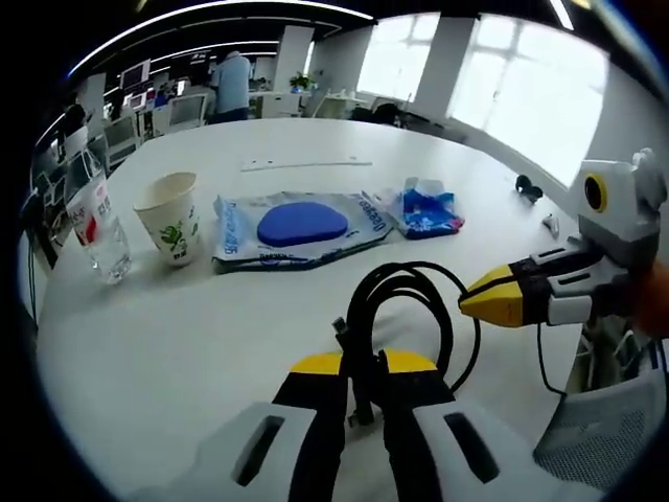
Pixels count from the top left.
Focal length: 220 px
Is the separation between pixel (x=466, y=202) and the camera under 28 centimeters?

No

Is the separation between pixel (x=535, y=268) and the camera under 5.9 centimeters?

No

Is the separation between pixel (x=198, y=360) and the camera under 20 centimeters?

Yes

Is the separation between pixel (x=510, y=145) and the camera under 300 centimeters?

Yes

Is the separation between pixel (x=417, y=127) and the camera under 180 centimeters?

No

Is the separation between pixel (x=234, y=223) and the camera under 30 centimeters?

Yes

